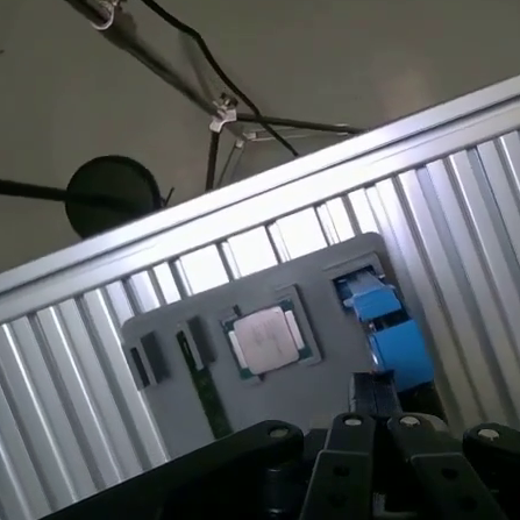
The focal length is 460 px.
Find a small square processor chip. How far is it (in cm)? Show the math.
Position in the image: (269, 339)
Edge pixels: (234, 352), (299, 328)
Span in the image = √((299 - 234)² + (352 - 328)²) = 69 px
Real span ≈ 5.0 cm
Distance from the camera = focal length × real span / span in the image = 460 × 5.0 / 69 = 33.3 cm
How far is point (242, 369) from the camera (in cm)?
32.9
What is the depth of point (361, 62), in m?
1.145
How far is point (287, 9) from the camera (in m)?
1.149
